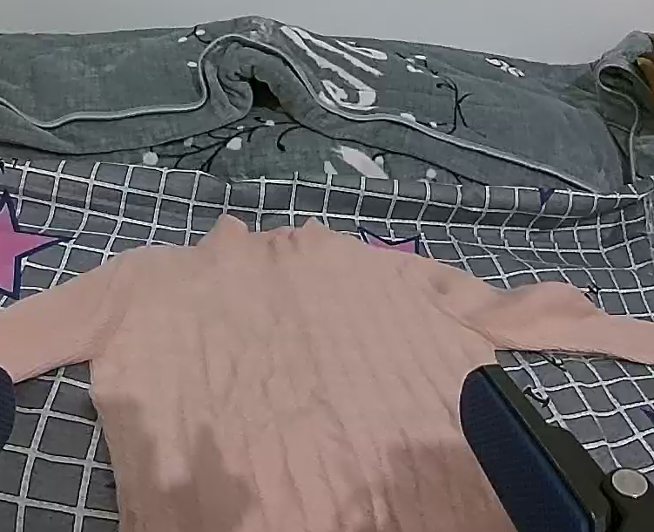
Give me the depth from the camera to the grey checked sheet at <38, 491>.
31 cm
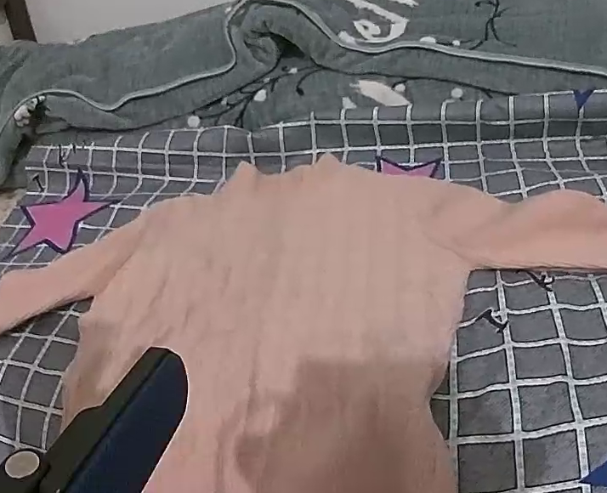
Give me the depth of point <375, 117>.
64 cm
